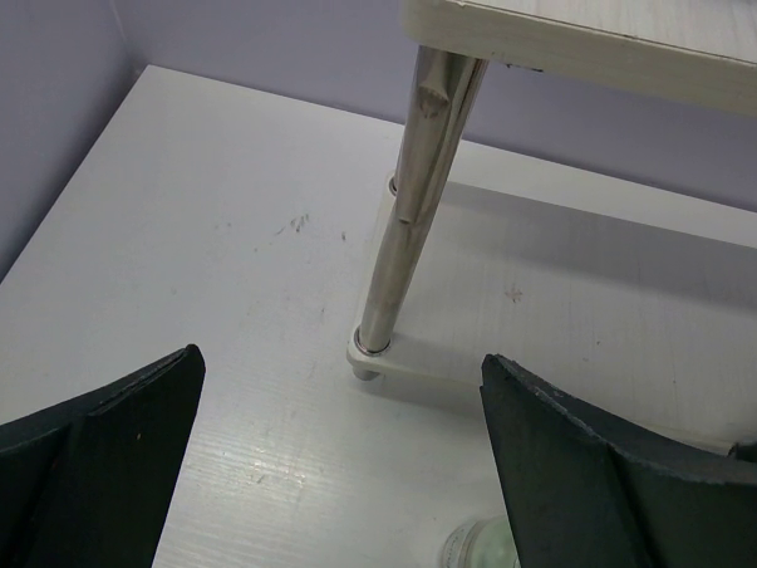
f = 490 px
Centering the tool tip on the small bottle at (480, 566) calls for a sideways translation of 3.0 inches right.
